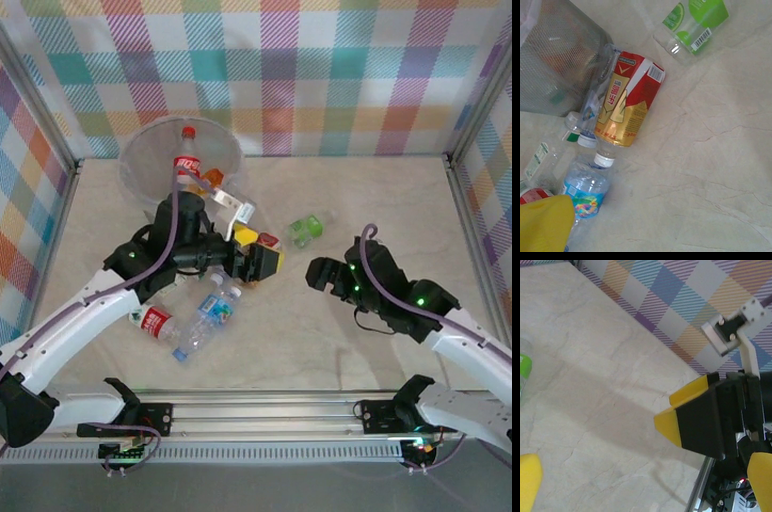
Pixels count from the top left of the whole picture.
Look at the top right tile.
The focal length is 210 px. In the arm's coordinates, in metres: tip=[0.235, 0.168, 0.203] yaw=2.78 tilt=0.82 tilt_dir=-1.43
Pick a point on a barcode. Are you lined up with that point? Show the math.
Barcode: at (701, 38)
Spot straight below the gripper: (745, 184)
Error right in the picture ≈ -0.036 m
Error up in the picture ≈ 0.202 m
Picture right, in the arm's axes = (cos(yaw), sin(yaw)) = (cos(2.78), sin(2.78)) = (-0.935, 0.354)
Picture up, in the arm's axes = (-sin(yaw), cos(yaw)) = (-0.354, -0.935)
Move = error right * picture right + error up * picture up = -0.036 * (-0.935, 0.354) + 0.202 * (-0.354, -0.935) = (-0.038, -0.202) m
Target = tip + move = (0.235, 0.168) + (-0.038, -0.202) = (0.197, -0.034) m
Distance to move = sqrt((-0.038)^2 + (-0.202)^2) = 0.206 m
Lined up (within 0.02 m)? 0.206 >= 0.02, so no
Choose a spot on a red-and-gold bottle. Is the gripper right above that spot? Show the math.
Red-and-gold bottle: at (629, 99)
Spot straight below the gripper: (745, 184)
Error right in the picture ≈ -0.140 m
Error up in the picture ≈ 0.121 m
Picture right, in the arm's axes = (cos(yaw), sin(yaw)) = (cos(2.78), sin(2.78)) = (-0.935, 0.354)
Picture up, in the arm's axes = (-sin(yaw), cos(yaw)) = (-0.354, -0.935)
Move = error right * picture right + error up * picture up = -0.140 * (-0.935, 0.354) + 0.121 * (-0.354, -0.935) = (0.088, -0.163) m
Target = tip + move = (0.235, 0.168) + (0.088, -0.163) = (0.323, 0.005) m
Distance to move = sqrt(0.088^2 + (-0.163)^2) = 0.185 m
Lined up (within 0.02 m)? 0.185 >= 0.02, so no
